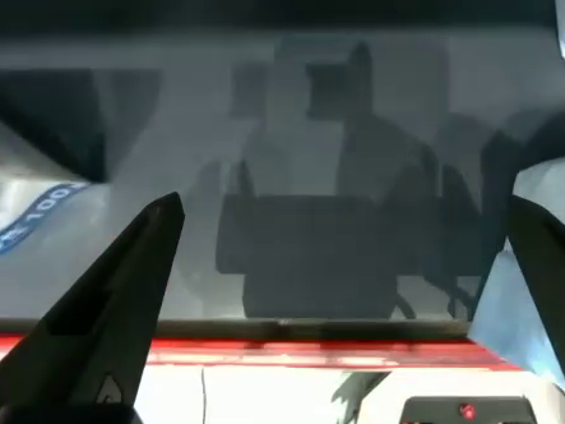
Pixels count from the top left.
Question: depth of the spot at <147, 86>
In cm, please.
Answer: 20.2cm

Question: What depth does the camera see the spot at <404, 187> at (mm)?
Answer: 186mm

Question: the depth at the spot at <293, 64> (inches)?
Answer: 7.7in

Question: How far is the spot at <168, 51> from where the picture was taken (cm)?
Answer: 20.3cm

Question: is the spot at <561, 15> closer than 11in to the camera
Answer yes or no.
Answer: yes

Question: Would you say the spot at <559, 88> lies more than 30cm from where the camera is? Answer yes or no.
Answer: no

